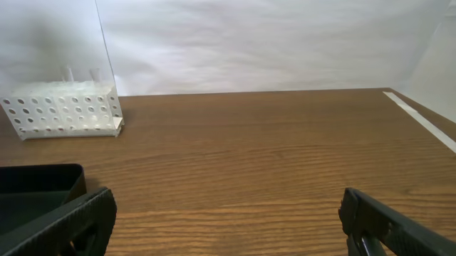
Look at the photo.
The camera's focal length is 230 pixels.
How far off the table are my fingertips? 0.174 metres
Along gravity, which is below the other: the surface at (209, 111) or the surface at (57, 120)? The surface at (209, 111)
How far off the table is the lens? 0.250 metres
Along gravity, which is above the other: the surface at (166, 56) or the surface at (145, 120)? The surface at (166, 56)
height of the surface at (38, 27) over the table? 0.166 metres
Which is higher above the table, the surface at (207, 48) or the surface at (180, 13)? The surface at (180, 13)
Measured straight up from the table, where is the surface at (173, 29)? 0.160 metres
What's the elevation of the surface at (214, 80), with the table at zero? 0.033 metres
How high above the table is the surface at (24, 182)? 0.022 metres
